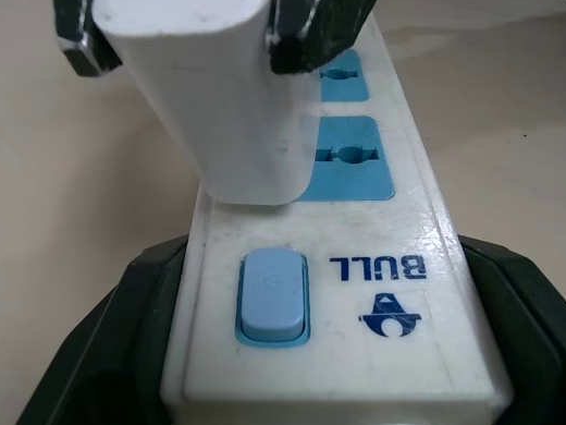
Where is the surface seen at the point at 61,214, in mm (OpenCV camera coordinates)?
(-76, 1, 145)

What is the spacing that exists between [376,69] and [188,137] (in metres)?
0.087

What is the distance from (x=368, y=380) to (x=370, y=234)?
0.097 ft

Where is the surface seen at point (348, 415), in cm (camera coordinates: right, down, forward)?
(1.1, 3.3, 6.9)

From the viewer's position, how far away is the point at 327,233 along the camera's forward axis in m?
0.087

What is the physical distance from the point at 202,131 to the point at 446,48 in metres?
0.195

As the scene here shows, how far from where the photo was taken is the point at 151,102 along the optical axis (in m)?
0.061

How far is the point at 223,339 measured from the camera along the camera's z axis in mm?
72

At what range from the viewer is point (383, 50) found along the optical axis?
0.141 m

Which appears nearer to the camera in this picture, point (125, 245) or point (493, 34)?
point (125, 245)

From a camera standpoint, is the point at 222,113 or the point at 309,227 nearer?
the point at 222,113

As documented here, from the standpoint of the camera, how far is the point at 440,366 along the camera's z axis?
69mm

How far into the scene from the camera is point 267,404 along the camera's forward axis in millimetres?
66

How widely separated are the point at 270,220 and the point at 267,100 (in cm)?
3.3

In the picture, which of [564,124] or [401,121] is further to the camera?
[564,124]

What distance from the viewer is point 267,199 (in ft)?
0.269

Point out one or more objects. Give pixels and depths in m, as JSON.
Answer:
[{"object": "power strip", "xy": [405, 225], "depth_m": 0.088}, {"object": "charger", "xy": [222, 93], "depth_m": 0.058}, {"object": "blue switch", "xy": [273, 294], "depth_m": 0.074}]

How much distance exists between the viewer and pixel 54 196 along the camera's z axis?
151 millimetres
